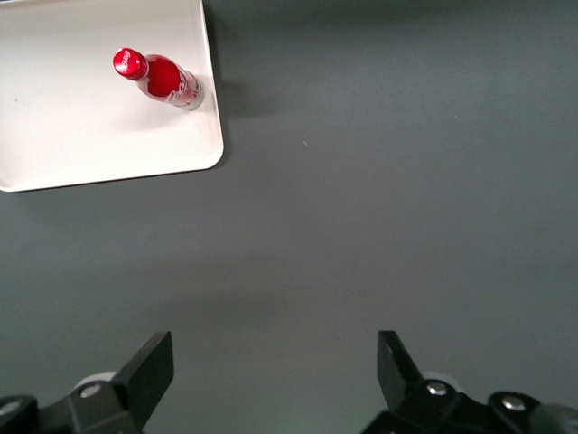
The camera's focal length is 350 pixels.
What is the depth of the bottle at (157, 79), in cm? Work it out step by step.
Real size ≈ 5.0 cm
Endpoints: (147, 95), (170, 59)
Size in the image = sqrt((170 - 147)^2 + (95 - 59)^2) = 43 px
Distance = focal length * real size / size in the image = 350 * 5.0 / 43 = 40.7 cm
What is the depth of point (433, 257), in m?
0.57
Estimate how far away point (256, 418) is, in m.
0.63
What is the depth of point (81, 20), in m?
0.51
